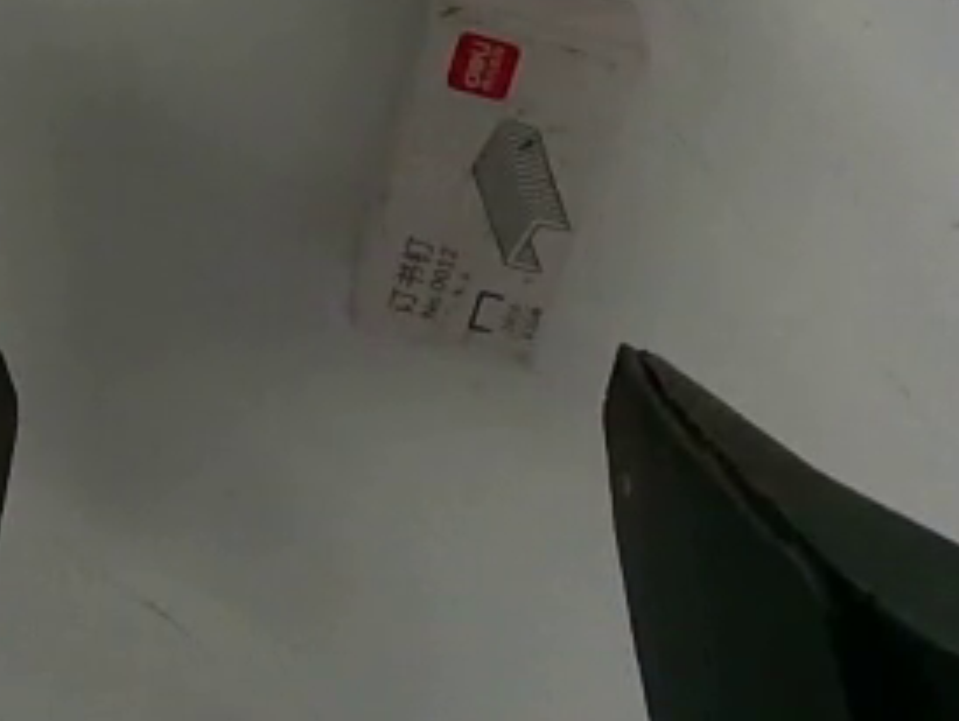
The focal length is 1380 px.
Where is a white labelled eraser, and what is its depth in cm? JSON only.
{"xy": [530, 64], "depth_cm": 19.0}
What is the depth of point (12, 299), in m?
0.229
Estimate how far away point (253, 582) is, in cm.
25.8
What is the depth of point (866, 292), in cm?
22.0
